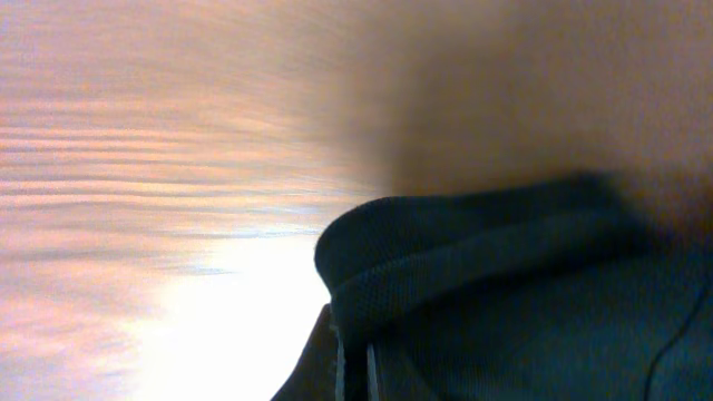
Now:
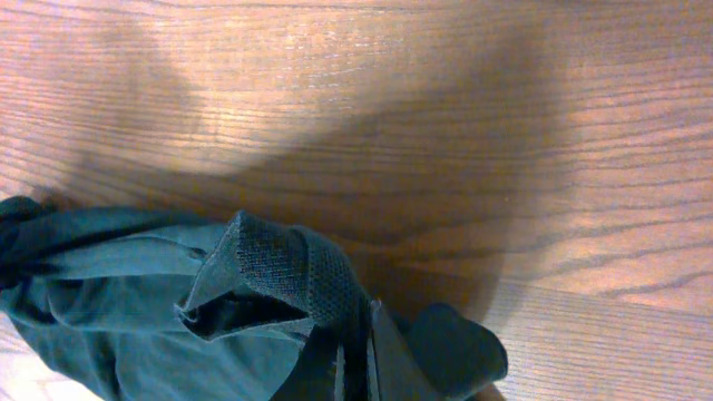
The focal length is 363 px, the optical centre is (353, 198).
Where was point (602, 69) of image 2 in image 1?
out of view
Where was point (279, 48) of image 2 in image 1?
[233, 23]
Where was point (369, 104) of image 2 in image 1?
[402, 110]
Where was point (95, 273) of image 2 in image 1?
out of view
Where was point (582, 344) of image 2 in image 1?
out of view
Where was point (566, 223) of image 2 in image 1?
out of view
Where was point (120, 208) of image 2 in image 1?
out of view
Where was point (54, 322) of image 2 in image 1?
out of view
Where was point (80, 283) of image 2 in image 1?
out of view
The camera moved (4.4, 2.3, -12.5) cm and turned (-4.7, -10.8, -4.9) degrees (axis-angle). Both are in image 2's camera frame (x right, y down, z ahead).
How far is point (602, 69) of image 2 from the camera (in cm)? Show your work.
In image 1: out of view, so can't triangulate
Depth by eye ~ 23.2 cm
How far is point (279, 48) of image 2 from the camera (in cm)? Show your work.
In image 1: (233, 23)
Lens distortion: small
Without the rotation = (233, 23) rotated by (4.7, 10.8, 4.9) degrees = (318, -14)
Shift in y = -14 - 48 = -62 px
Pixels from centre = -14 - 198 = -212 px
Depth = (focal length * move down - pixels from centre * move ahead) / shift = (363 * 2.3 - (-212) * (-12.5)) / (-62) = (834.9 - 2650) / (-62) = -1815.1 / (-62) = 29.3 cm
